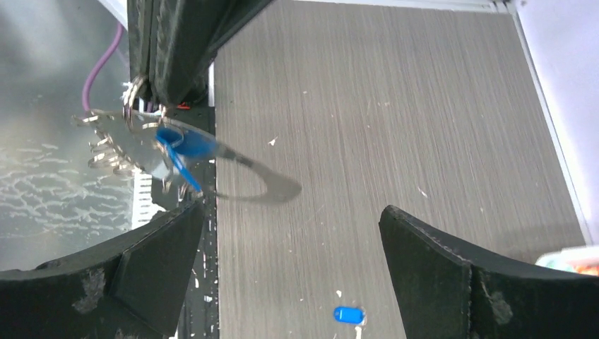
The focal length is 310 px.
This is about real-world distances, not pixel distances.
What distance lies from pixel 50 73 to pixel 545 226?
952 millimetres

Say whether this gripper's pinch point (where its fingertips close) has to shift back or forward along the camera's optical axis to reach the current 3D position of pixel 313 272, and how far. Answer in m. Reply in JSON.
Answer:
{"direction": "forward", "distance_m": 0.351}

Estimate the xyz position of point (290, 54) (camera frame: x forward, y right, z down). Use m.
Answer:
(0.604, -0.010, -0.235)

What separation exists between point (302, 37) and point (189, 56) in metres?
0.565

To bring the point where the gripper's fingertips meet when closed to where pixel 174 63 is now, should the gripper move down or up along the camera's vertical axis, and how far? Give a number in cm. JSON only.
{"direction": "up", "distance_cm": 5.5}

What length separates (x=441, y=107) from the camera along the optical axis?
0.627 meters

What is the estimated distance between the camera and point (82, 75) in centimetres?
52.5

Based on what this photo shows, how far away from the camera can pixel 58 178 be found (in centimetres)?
47.3

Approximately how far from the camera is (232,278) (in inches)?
18.81

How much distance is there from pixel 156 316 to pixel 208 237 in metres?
0.401

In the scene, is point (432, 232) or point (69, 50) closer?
point (432, 232)

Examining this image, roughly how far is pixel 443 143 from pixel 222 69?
45.2 centimetres

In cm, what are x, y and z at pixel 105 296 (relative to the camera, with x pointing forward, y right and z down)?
(7.5, -4.7, 3.1)

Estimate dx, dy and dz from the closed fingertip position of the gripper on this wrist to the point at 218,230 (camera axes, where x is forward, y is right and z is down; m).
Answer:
(0.344, -0.122, 0.075)

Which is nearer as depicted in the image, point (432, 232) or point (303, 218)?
point (432, 232)

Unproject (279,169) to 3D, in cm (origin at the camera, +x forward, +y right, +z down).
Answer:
(53.7, -2.9, -0.6)

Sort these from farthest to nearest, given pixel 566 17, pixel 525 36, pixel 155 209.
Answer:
pixel 525 36 → pixel 566 17 → pixel 155 209

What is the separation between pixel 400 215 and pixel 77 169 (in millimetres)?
529

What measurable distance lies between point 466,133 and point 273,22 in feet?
1.487

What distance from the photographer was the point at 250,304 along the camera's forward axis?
47.2cm

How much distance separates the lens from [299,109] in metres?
0.575

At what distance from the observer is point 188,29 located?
100mm

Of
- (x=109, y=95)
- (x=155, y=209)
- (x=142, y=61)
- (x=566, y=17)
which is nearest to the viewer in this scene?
(x=142, y=61)

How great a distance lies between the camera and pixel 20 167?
1.536 ft

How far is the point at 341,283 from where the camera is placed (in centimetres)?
50.2

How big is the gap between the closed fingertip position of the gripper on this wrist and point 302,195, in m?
0.383

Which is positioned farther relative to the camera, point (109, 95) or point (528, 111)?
point (528, 111)
